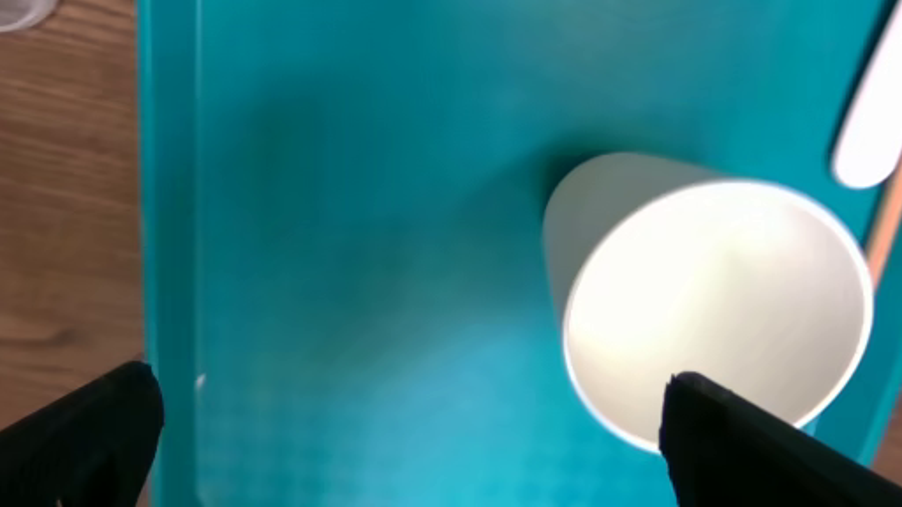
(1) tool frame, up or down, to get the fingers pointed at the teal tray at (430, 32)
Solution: Up
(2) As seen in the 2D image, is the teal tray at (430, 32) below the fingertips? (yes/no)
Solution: No
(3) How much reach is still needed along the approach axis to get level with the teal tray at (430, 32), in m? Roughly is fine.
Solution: Approximately 0.14 meters
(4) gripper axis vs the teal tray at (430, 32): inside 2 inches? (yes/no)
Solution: Yes
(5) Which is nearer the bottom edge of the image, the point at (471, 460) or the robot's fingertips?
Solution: The point at (471, 460)
